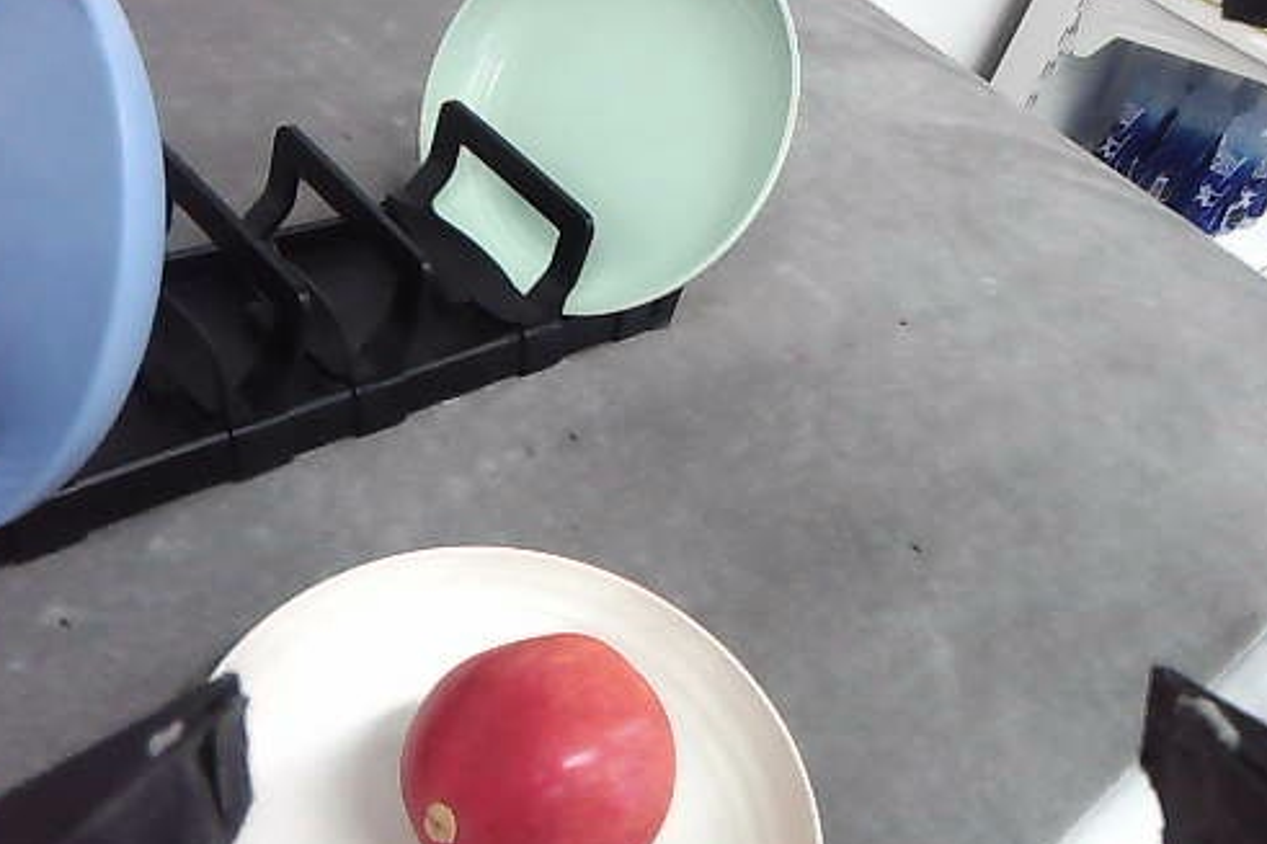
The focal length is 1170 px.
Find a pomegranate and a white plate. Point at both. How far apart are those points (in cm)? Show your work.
Pomegranate: pixel (540, 770), depth ≈ 31.5 cm
White plate: pixel (731, 765), depth ≈ 41.6 cm
Offset in the image plane ≈ 6.1 cm
Depth offset = 41.6 − 31.5 = 10.1 cm
Total distance = √(offset in the image plane² + depth offset²) = √(6.1² + 10.1²) = 11.8 cm
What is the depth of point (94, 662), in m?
0.379
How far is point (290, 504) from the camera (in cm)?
45.0
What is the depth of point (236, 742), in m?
0.108
